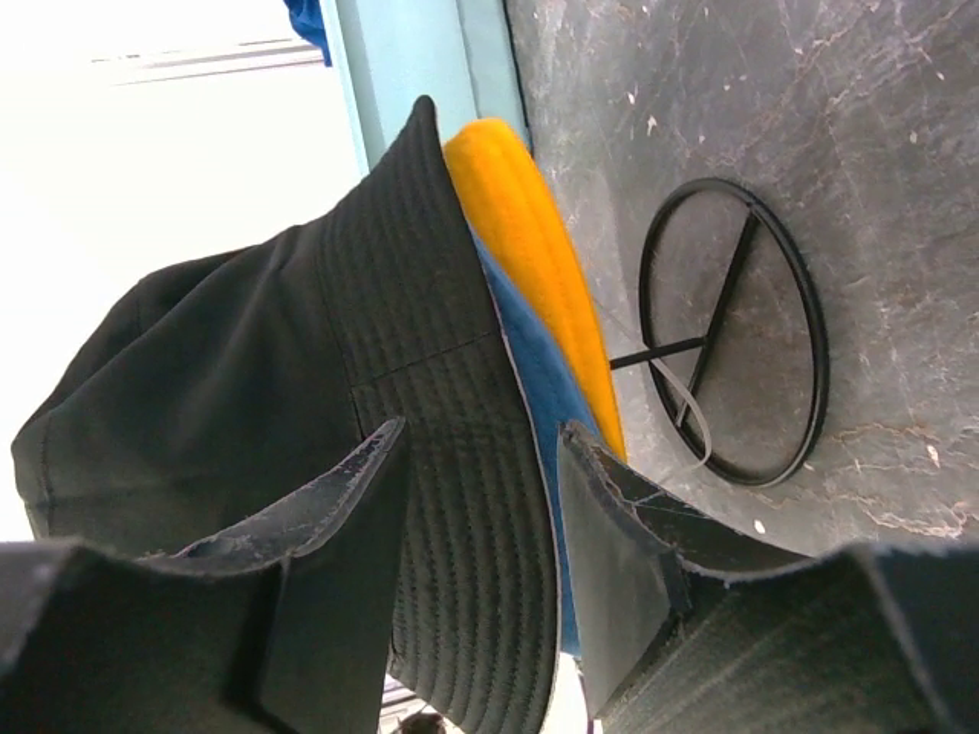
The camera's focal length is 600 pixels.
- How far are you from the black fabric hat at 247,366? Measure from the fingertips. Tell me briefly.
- Measured at the fingertips, my distance to the black fabric hat at 247,366 is 8.7 cm.
